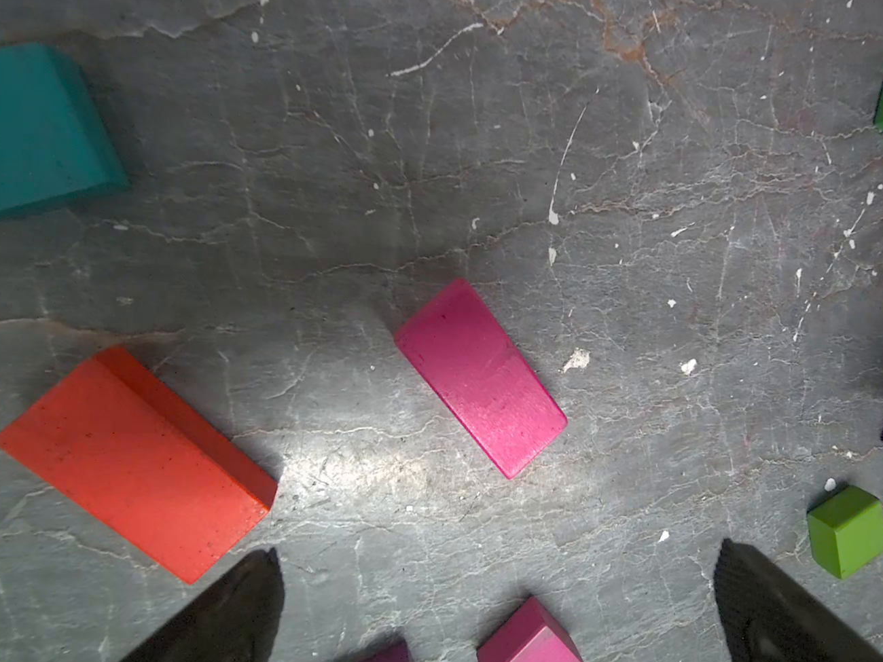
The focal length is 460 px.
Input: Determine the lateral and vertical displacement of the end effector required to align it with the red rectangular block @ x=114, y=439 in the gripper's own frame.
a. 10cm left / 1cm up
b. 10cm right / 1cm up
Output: a
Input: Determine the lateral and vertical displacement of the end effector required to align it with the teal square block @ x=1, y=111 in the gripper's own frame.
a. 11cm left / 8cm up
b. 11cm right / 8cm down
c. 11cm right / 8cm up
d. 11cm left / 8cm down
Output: a
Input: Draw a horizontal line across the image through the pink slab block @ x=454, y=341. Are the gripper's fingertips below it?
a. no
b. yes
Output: b
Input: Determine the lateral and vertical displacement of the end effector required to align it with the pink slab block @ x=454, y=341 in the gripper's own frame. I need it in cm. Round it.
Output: 1cm left / 2cm up.
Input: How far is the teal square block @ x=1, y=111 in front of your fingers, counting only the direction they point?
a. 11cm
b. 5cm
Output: b
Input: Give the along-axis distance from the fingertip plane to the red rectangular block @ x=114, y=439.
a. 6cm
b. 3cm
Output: b
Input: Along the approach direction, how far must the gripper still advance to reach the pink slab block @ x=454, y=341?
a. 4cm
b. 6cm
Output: b
